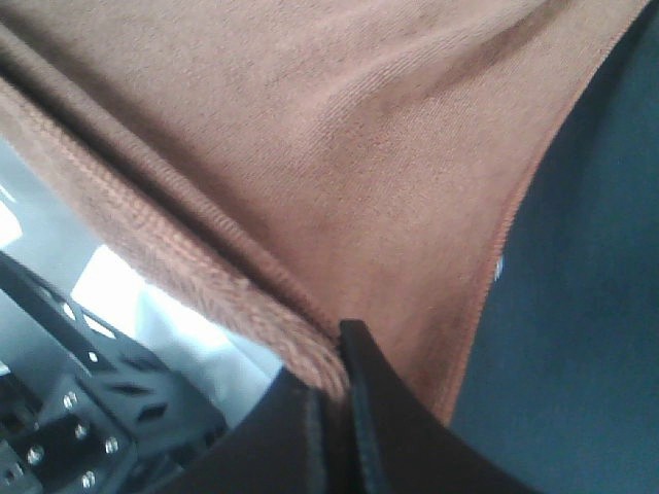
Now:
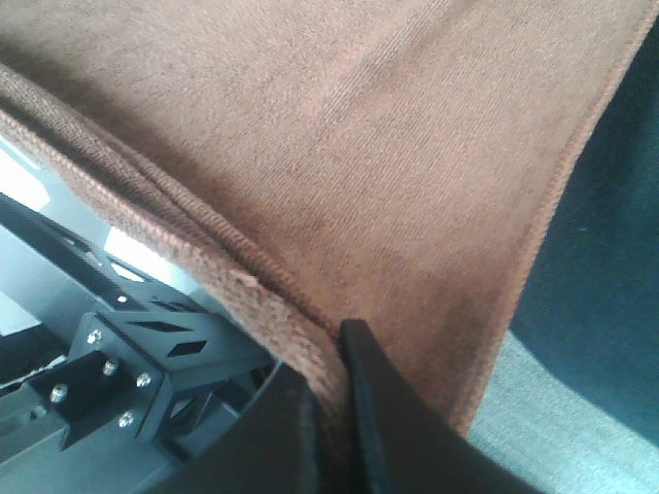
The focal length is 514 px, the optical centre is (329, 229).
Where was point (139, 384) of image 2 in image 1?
[108, 450]
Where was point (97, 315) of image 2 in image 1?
[74, 377]
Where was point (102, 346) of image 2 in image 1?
[77, 410]
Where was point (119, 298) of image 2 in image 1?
[91, 356]
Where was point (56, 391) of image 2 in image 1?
[32, 452]
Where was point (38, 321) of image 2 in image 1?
[9, 370]
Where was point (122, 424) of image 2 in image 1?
[85, 482]
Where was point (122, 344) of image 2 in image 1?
[95, 409]
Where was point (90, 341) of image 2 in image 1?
[65, 403]
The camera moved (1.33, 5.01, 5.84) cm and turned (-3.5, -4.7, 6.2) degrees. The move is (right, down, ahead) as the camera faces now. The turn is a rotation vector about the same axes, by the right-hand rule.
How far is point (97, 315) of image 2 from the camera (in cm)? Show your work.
In image 1: (74, 377)
Lens distortion: small
Corrected for the turn = (74, 377) rotated by (3.5, 4.7, -6.2) degrees = (143, 362)
Disparity in y = 362 − 315 = 47 px
Pixels from centre = 362 − 229 = 133 px
Depth = (focal length × move down − pixels from centre × move ahead) ÷ disparity = (514 × 5.01 − 133 × 5.84) ÷ 47 = (2575.14 − 776.72) ÷ 47 = 1798.42 ÷ 47 = 38.3 cm
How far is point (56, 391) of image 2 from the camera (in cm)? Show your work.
In image 1: (32, 452)
Lens distortion: small
Corrected for the turn = (32, 452) rotated by (3.5, 4.7, -6.2) degrees = (114, 434)
Disparity in x = 114 − 56 = 58 px
Pixels from centre = 114 − 329 = -215 px
Depth = (focal length × move right − pixels from centre × move ahead) ÷ disparity = (514 × 1.33 − (-215) × 5.84) ÷ 58 = (683.62 − (-1255.6)) ÷ 58 = 1939.22 ÷ 58 = 33.4 cm
